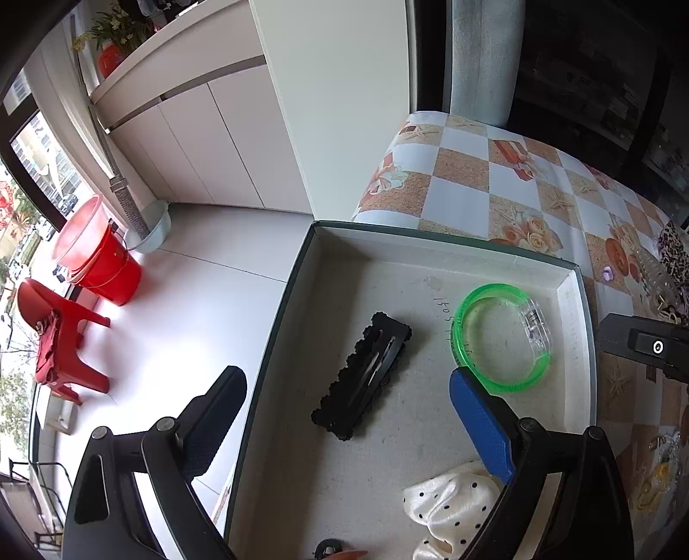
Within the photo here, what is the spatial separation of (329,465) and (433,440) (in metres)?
0.063

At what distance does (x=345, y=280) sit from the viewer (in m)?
0.191

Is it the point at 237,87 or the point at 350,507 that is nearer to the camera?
the point at 350,507

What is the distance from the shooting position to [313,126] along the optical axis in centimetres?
44.1

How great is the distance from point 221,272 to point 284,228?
0.299m

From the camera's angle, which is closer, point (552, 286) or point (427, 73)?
point (552, 286)

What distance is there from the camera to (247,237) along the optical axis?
0.993m

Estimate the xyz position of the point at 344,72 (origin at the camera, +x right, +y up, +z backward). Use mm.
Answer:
(-5, 361, -320)

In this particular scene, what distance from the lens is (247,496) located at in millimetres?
110

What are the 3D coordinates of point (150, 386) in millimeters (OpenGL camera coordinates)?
(-740, -345, -754)

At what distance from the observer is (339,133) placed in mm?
441

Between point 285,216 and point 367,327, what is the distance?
94.4 centimetres

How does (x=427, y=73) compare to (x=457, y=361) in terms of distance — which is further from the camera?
(x=427, y=73)

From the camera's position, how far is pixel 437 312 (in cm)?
17.2

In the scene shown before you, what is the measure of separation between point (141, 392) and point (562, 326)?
118.0cm

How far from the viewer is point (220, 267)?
95.5 centimetres

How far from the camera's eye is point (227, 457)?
0.637m

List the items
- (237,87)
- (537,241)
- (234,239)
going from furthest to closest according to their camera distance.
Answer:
1. (234,239)
2. (237,87)
3. (537,241)

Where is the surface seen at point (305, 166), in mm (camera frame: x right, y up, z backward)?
(-97, 290, -551)

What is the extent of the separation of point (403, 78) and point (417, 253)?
0.329 metres

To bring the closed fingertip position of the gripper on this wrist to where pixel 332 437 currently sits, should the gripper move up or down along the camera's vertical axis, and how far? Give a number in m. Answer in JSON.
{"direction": "down", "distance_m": 0.050}

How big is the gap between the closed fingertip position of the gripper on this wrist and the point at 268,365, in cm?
4.4

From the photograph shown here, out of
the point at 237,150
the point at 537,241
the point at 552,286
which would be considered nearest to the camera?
the point at 552,286

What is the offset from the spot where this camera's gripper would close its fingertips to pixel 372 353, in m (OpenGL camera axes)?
(0.015, 0.000, -0.026)

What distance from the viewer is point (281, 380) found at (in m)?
0.151

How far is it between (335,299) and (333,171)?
447 mm

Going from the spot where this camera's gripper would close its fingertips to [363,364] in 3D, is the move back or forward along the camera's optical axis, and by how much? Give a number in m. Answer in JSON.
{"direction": "forward", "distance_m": 0.024}
